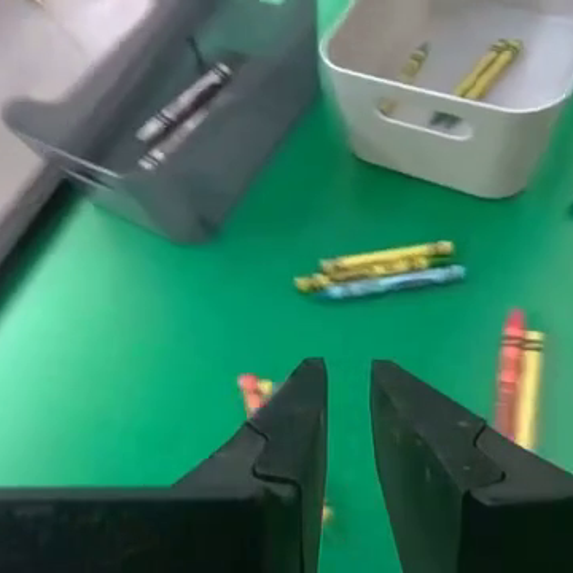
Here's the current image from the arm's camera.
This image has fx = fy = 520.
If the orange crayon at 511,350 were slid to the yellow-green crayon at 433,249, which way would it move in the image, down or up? Up
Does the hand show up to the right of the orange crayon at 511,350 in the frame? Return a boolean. False
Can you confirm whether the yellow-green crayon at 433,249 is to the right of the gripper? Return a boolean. True
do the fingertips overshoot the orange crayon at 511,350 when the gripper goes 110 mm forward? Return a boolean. False
